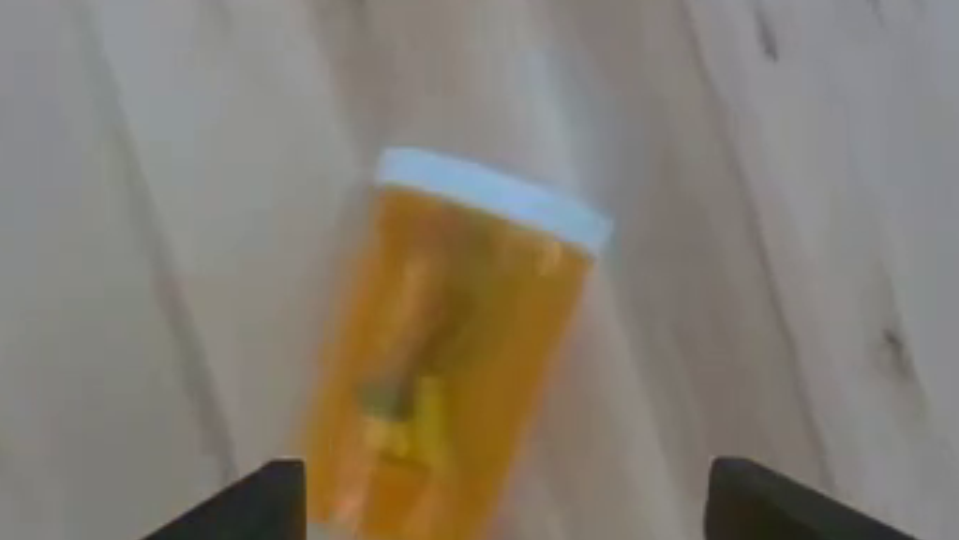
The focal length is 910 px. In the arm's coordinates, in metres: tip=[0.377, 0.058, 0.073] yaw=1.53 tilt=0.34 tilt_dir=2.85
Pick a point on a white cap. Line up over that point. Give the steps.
White cap: pixel (403, 167)
Spot straight below the gripper: (446, 421)
Offset right in the image ≈ -0.007 m
Offset up in the image ≈ 0.051 m
Image right, in the arm's axes = (cos(yaw), sin(yaw)) = (cos(1.53), sin(1.53)) = (0.041, 0.999)
Image up, in the arm's axes = (-sin(yaw), cos(yaw)) = (-0.999, 0.041)
Move = offset right * image right + offset up * image up = -0.007 * (0.041, 0.999) + 0.051 * (-0.999, 0.041) = (-0.051, -0.005) m
New position = tip + move = (0.377, 0.058) + (-0.051, -0.005) = (0.326, 0.053) m
Distance to move = sqrt((-0.051)^2 + (-0.005)^2) = 0.051 m
Lined up already (within 0.02 m)? 0.051 >= 0.02, so no
